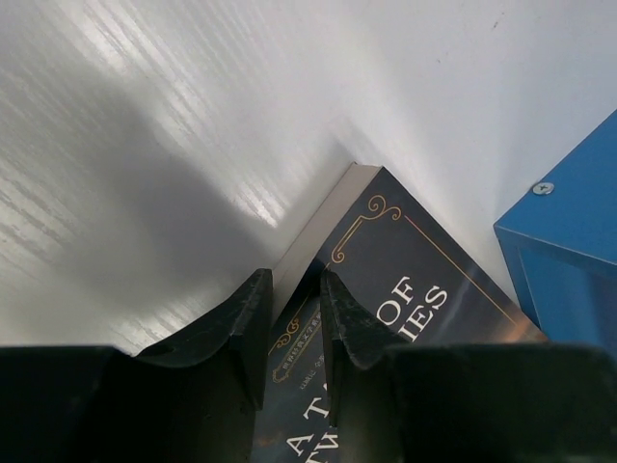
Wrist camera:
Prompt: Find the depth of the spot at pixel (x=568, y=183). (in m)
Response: ~0.21 m

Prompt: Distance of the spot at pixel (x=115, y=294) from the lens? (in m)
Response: ~0.13 m

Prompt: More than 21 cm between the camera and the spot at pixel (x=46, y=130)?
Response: no

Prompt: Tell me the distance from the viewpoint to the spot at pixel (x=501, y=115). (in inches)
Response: ~7 in

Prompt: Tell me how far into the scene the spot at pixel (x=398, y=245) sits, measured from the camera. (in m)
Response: ~0.15 m

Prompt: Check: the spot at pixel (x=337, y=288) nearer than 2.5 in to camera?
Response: no

